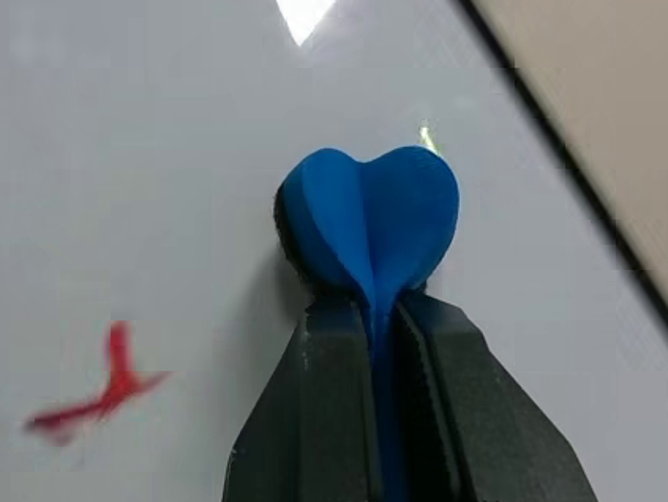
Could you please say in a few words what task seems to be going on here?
Wiping a red mark off a whiteboard
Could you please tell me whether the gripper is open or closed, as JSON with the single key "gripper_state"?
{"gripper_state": "closed"}
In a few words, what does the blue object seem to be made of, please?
Soft, foam-like material
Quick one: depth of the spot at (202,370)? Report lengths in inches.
4.3 inches
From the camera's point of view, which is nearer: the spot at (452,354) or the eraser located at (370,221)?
The spot at (452,354)
